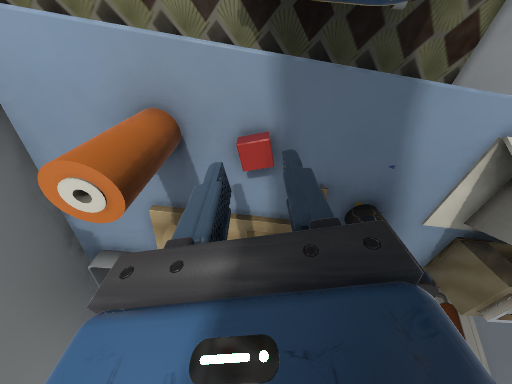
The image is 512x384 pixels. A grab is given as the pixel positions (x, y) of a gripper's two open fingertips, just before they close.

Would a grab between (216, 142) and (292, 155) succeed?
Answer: Yes

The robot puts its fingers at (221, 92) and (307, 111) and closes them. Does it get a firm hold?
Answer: No

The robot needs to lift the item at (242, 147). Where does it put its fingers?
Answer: [[229, 153], [283, 144]]

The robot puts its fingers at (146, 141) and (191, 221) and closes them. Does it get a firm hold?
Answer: No

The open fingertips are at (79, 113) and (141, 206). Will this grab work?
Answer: Yes

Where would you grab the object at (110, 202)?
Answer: [[64, 126], [155, 199]]

